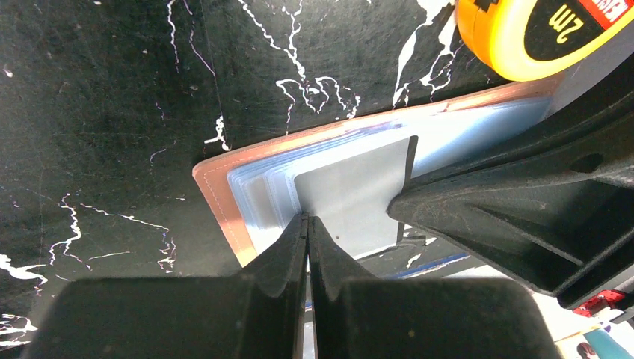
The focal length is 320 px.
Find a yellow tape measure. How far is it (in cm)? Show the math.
Location: (529, 37)
Edges: (463, 40), (606, 40)
Span in the image = 606 - 463 = 143 px
Physical span: about 4.4 cm
Distance from the camera = focal length * physical span / span in the image = 320 * 4.4 / 143 = 9.8 cm
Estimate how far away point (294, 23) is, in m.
0.09
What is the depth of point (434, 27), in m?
0.10
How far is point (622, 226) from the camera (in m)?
0.12
